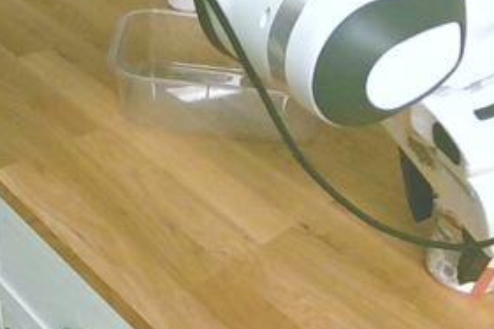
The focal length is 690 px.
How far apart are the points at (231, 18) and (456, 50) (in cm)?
14.3
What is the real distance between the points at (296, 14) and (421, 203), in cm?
31.1
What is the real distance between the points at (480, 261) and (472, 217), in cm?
7.8
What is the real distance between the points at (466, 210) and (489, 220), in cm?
4.2
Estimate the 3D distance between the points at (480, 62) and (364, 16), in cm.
11.8
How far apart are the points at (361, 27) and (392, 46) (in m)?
0.021
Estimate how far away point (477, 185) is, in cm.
46.4
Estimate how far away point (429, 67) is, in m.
0.408
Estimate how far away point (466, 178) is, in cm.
47.2
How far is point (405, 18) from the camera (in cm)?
38.6
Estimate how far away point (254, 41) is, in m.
0.443
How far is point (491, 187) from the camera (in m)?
0.462
